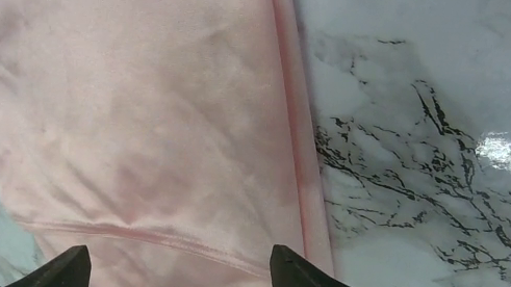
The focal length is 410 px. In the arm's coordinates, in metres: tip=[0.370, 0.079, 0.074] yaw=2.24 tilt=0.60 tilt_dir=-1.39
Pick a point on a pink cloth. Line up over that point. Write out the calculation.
Pink cloth: pixel (120, 86)
Spot straight below the gripper: (247, 180)
Gap right in the image: about -0.071 m
Gap up in the image: about 0.033 m
Image right, in the arm's axes = (cos(yaw), sin(yaw)) = (cos(2.24), sin(2.24)) = (-0.620, 0.784)
Image up, in the arm's axes = (-sin(yaw), cos(yaw)) = (-0.784, -0.620)
Move = gap right * image right + gap up * image up = -0.071 * (-0.620, 0.784) + 0.033 * (-0.784, -0.620) = (0.018, -0.076) m
New position = tip + move = (0.370, 0.079) + (0.018, -0.076) = (0.388, 0.003) m
Length of the move = sqrt(0.018^2 + (-0.076)^2) = 0.078 m
Lined up before the move (within 0.02 m)? 0.078 >= 0.02, so no
